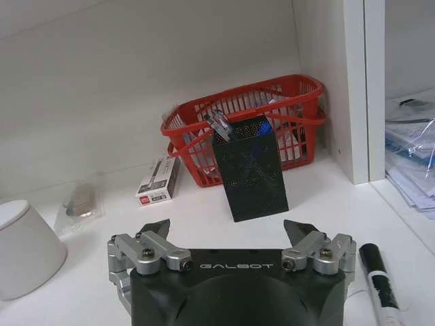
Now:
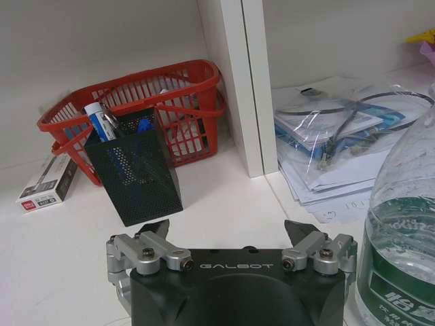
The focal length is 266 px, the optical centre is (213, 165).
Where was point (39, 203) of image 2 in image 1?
[153, 199]
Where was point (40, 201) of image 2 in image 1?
[154, 197]
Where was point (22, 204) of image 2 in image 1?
[140, 198]
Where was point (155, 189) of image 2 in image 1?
[266, 188]
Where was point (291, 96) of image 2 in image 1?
[392, 107]
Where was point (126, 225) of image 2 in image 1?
[235, 221]
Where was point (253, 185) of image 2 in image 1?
[359, 191]
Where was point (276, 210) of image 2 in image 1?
[389, 215]
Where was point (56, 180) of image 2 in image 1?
[165, 180]
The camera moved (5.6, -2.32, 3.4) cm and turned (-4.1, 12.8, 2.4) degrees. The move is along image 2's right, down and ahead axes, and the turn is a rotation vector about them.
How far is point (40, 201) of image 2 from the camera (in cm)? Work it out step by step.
In image 1: (154, 197)
Lens distortion: small
With the camera's turn undone = (154, 197) rotated by (4.1, -12.8, -2.4) degrees = (89, 183)
Parallax in x = 89 − 40 = 49 px
Pixels from centre = 89 − 213 = -124 px
Depth = (focal length × move right − pixels from centre × move ahead) / parallax = (266 × 5.6 − (-124) × 3.4) / 49 = (1489.6 − (-421.6)) / 49 = 1911.2 / 49 = 39.0 cm
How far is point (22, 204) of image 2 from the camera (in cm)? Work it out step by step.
In image 1: (140, 198)
Lens distortion: small
With the camera's turn undone = (140, 198) rotated by (4.1, -12.8, -2.4) degrees = (73, 185)
Parallax in x = 73 − 22 = 51 px
Pixels from centre = 73 − 213 = -140 px
Depth = (focal length × move right − pixels from centre × move ahead) / parallax = (266 × 5.6 − (-140) × 3.4) / 51 = (1489.6 − (-476)) / 51 = 1965.6 / 51 = 38.5 cm
